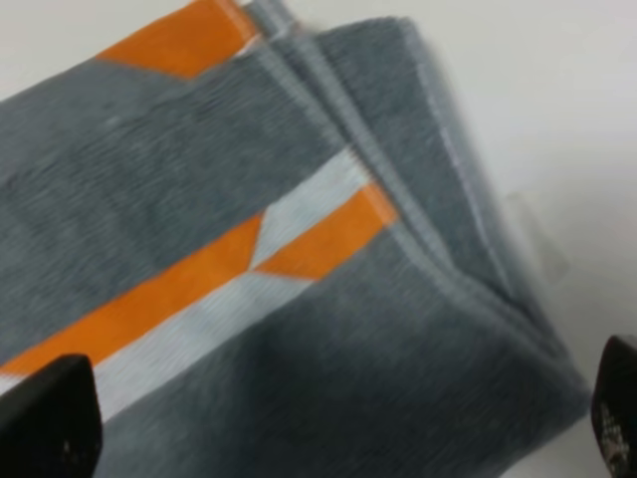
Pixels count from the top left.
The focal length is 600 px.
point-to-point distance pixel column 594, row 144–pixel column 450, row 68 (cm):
6
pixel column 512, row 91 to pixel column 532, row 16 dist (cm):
3
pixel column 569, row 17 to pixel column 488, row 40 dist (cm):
3
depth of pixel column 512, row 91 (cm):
21
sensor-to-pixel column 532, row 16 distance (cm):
22
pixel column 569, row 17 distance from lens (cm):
22
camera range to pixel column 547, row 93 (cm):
21
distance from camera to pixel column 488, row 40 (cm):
21
